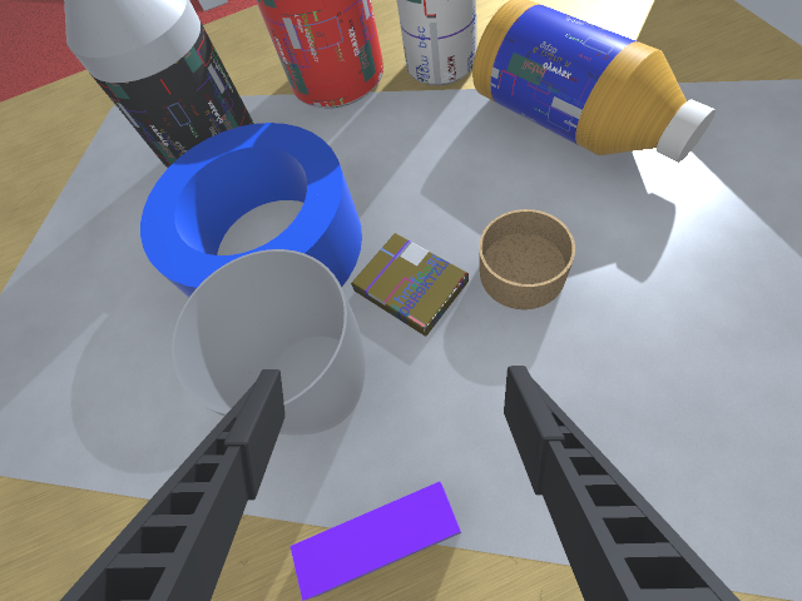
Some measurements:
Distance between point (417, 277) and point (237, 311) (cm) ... 9.7
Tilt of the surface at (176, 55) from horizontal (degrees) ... 90
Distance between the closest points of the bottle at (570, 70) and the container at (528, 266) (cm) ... 5.8
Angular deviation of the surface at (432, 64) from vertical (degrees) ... 0
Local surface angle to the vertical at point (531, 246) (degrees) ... 90
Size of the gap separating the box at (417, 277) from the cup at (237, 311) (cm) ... 2.6
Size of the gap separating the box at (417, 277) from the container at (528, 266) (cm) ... 0.6
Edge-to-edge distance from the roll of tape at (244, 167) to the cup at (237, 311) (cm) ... 0.7
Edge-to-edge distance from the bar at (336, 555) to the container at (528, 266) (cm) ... 9.9
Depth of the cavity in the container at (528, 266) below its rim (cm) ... 2.0
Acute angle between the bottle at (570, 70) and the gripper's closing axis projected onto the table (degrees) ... 47
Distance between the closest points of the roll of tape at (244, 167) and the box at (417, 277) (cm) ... 0.9
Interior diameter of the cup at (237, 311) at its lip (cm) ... 7.0
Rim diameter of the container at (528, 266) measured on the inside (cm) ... 4.5
